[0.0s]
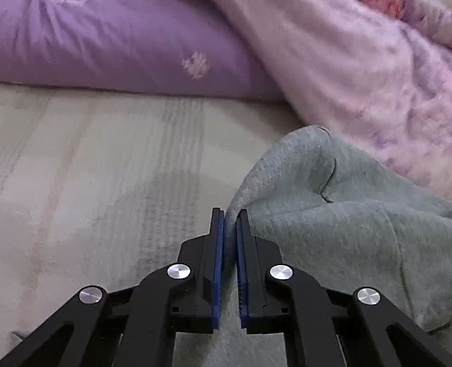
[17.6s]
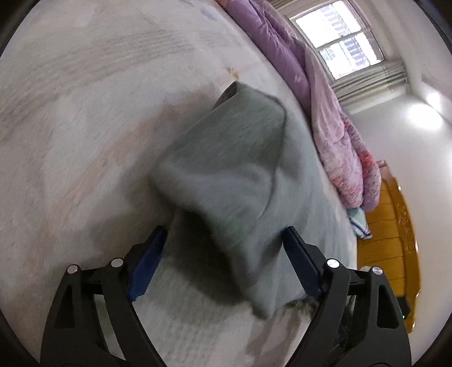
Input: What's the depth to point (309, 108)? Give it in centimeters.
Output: 67.1
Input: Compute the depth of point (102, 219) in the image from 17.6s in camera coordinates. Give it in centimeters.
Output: 8.3
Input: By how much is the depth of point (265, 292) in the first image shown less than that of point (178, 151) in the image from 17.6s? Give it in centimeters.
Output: 2.8
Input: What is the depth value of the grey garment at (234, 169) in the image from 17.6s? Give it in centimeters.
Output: 10.9
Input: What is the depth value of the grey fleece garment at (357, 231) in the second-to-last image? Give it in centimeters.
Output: 13.6
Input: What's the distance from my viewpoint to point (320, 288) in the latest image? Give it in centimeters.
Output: 6.0
